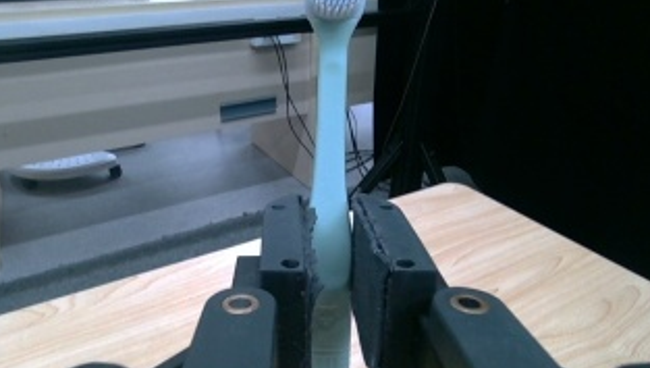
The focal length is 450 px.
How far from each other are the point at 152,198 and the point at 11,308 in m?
0.655

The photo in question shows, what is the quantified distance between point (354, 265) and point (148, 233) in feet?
4.910

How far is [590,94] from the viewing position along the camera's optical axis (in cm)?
121.0

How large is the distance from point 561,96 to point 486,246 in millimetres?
956

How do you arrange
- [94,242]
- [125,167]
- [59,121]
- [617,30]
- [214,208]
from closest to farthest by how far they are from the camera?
1. [617,30]
2. [59,121]
3. [94,242]
4. [214,208]
5. [125,167]

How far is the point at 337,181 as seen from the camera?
106 millimetres

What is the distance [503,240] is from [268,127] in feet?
5.238

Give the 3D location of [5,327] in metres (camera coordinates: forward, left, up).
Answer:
(0.347, 0.270, -0.121)

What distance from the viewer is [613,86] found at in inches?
45.77

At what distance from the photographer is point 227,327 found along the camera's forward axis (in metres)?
0.064

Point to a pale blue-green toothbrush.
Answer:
(327, 167)

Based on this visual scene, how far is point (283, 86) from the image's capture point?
1.578 metres

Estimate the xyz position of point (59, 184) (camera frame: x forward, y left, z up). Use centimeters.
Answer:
(175.0, 109.4, 0.2)

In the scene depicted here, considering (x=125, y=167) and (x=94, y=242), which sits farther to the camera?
(x=125, y=167)

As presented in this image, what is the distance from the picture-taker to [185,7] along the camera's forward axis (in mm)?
1201

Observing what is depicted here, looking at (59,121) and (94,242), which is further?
(94,242)

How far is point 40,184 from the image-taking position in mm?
1742

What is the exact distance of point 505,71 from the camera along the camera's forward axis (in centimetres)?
141.1
